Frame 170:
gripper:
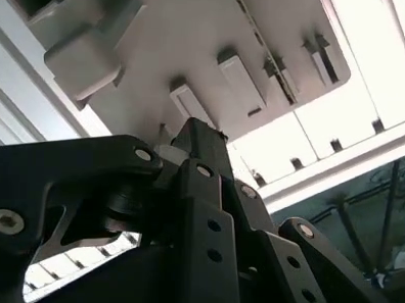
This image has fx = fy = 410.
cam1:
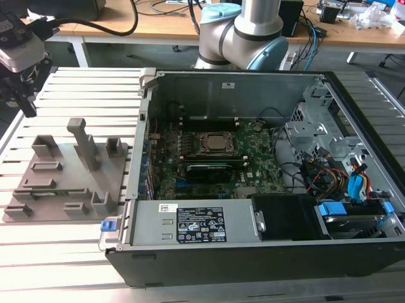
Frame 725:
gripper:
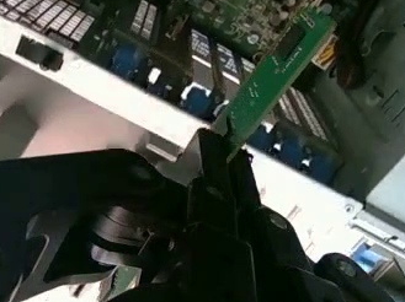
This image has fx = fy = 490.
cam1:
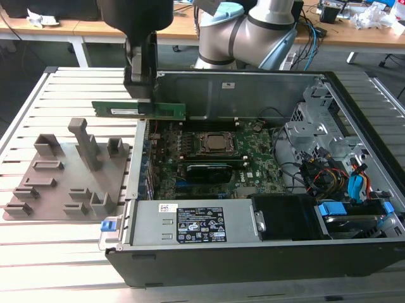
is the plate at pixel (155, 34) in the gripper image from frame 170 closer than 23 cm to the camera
No
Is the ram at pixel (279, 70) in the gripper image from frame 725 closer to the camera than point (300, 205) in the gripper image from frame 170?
Yes
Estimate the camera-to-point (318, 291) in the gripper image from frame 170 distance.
Around 9.1 cm
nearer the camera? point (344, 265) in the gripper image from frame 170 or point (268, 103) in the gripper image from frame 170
Point (344, 265) in the gripper image from frame 170
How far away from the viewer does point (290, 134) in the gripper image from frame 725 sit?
Around 27.6 cm
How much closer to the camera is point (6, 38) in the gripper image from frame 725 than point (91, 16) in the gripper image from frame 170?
11.2 cm
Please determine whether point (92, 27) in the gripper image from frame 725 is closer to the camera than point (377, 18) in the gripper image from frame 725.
Yes
